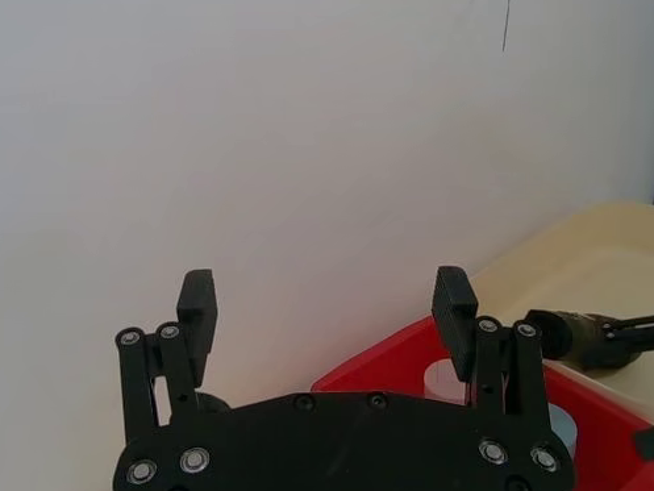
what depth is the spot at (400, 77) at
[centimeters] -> Roughly 52.6 cm
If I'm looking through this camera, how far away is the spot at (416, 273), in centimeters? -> Roughly 62.7 cm
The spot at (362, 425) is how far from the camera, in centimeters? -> Roughly 10.8 cm
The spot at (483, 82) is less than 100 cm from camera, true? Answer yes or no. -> Yes
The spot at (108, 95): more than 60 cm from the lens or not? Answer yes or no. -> No
